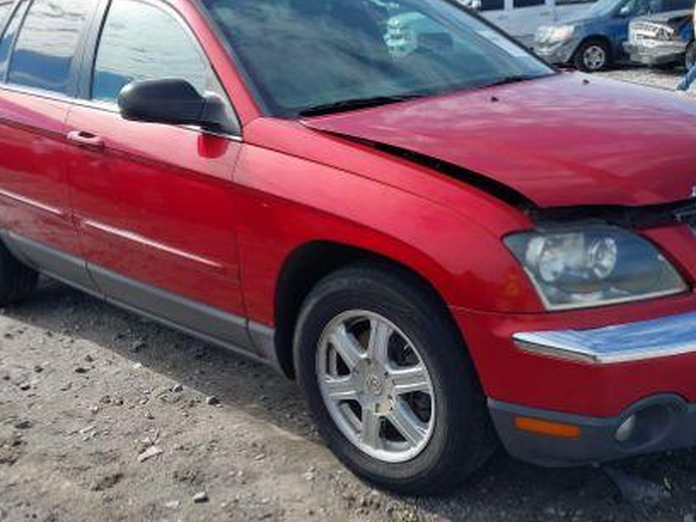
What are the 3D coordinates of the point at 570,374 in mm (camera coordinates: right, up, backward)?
(618, -315, -2563)

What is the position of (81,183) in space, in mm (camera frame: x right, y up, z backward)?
(-1161, 339, -4131)

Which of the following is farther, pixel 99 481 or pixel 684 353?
pixel 99 481

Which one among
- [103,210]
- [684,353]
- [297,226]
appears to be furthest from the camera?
[103,210]

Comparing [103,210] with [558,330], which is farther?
[103,210]

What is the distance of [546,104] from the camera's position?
11.1 ft

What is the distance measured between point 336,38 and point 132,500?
1918mm

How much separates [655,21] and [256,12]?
14619 mm

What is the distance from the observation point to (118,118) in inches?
154

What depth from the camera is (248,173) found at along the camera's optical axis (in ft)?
10.8

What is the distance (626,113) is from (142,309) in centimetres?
220

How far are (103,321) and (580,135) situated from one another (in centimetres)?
311

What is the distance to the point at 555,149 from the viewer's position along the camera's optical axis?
9.34ft

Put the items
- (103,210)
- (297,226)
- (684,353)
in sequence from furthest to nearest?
(103,210)
(297,226)
(684,353)

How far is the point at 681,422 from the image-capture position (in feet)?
8.64

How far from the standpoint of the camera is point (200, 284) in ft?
11.9

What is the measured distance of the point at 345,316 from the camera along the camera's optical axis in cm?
310

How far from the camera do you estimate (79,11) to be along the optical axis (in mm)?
4368

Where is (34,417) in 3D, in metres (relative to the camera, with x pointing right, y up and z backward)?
(-1.32, -0.66, -4.04)

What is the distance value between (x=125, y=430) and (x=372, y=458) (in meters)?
1.19

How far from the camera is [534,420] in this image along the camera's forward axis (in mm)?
2677

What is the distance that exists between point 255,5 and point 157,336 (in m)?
1.86

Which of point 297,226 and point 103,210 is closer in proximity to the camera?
point 297,226
